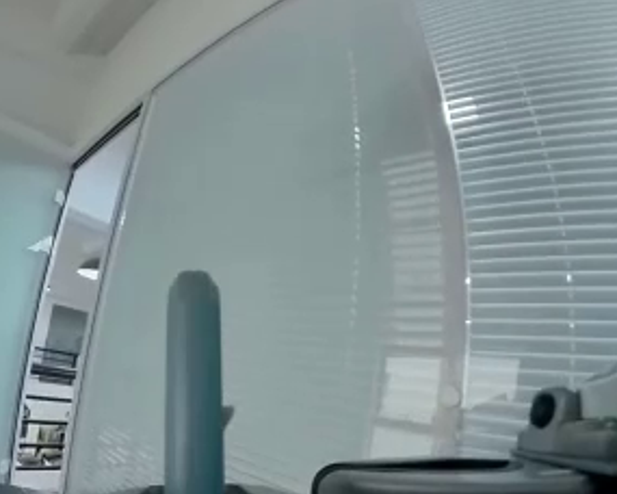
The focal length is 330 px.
The utility knife at <191, 432> or the surface at <327, 154>, farther from camera? Answer: surface at <327, 154>
i need the depth for the surface at <20, 258>
Answer in cm. Number only. Answer: 151.6
I want to know how far the surface at <195, 72> is from the camera. Answer in cm. Number only. Answer: 134.1
Which has the larger depth value, the surface at <120, 213> or the surface at <258, 308>? Answer: surface at <120, 213>
